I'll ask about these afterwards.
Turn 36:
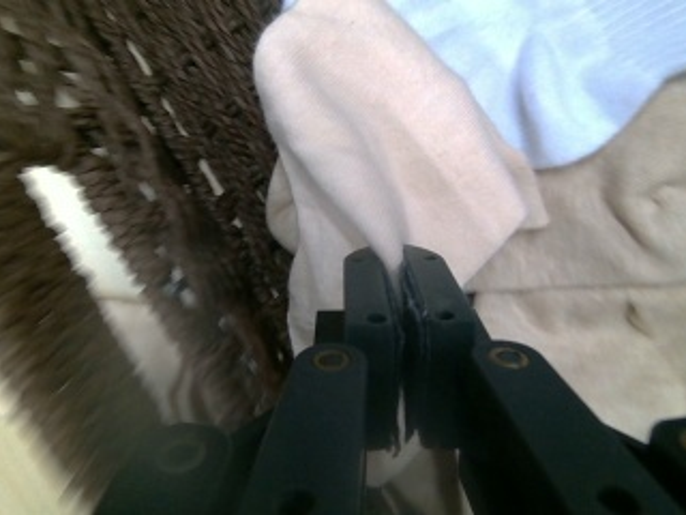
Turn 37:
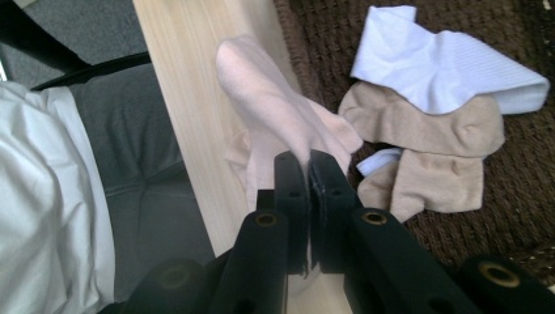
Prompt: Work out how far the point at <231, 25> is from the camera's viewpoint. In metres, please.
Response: 0.334 metres

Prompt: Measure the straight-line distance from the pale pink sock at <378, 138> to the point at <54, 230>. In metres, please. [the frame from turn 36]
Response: 0.079 metres

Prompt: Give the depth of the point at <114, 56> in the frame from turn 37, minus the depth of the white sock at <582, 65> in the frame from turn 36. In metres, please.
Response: 0.931 metres

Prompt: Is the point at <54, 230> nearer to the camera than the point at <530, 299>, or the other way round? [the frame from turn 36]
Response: the point at <54, 230>

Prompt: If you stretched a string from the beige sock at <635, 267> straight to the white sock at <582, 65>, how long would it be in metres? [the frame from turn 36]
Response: 0.064 metres

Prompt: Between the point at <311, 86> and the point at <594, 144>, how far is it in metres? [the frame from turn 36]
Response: 0.087 metres

